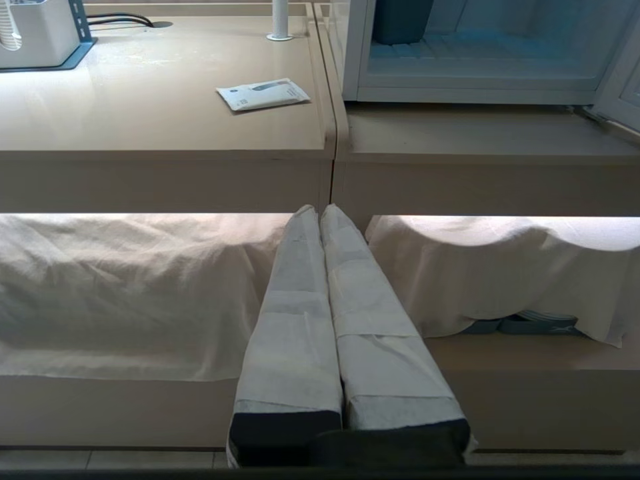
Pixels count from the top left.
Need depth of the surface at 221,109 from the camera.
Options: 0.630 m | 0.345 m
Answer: 0.630 m
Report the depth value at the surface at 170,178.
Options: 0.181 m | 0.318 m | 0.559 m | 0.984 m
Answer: 0.559 m
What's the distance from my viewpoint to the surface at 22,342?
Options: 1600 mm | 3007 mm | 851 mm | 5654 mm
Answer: 851 mm
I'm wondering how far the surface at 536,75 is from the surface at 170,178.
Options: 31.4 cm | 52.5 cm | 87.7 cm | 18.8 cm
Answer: 52.5 cm
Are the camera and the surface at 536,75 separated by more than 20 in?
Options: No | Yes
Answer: Yes
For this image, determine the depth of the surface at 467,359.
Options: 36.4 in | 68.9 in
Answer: 36.4 in
